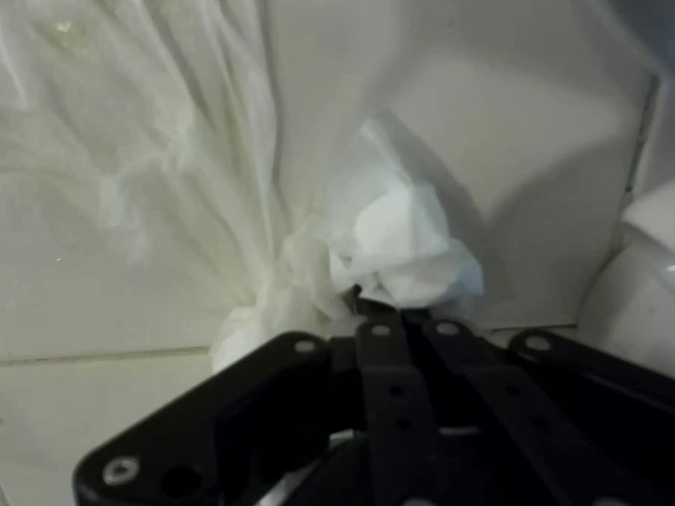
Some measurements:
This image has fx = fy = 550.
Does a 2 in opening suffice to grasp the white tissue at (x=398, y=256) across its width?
Yes
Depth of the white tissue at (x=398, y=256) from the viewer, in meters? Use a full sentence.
The distance between the lens and the white tissue at (x=398, y=256) is 0.142 m.
